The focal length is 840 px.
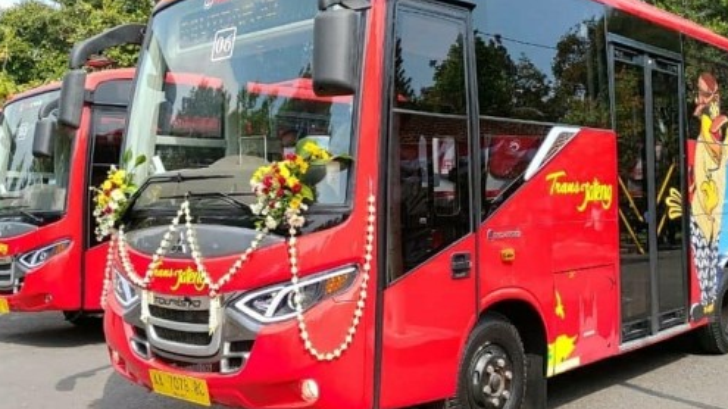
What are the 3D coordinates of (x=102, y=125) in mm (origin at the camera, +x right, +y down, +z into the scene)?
(-3070, -923, 9781)

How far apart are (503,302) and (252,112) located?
82.7 inches

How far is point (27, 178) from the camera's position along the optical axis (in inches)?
389

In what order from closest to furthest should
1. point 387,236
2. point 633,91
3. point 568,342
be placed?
point 387,236, point 568,342, point 633,91

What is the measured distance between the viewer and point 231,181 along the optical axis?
15.9 feet

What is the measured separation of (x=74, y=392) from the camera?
7368mm

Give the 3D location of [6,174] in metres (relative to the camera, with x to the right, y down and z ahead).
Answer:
(-4.38, -0.37, 10.21)

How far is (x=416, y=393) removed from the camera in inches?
190

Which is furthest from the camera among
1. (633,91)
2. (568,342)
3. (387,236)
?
(633,91)

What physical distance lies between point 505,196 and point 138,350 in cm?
254

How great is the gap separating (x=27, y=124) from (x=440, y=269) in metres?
7.01

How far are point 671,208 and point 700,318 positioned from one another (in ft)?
4.02

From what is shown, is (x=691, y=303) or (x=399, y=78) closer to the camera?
(x=399, y=78)

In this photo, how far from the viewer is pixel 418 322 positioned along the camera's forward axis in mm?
4849

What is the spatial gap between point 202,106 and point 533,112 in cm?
232

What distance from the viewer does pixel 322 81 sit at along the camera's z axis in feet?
13.9

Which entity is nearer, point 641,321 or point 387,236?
point 387,236

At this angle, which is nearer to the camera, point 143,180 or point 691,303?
point 143,180

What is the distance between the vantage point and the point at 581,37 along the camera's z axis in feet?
21.8

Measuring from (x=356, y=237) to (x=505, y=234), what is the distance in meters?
1.39

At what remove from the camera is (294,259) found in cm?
444

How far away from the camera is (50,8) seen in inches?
1218

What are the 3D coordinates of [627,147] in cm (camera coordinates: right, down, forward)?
(221, -48, 708)
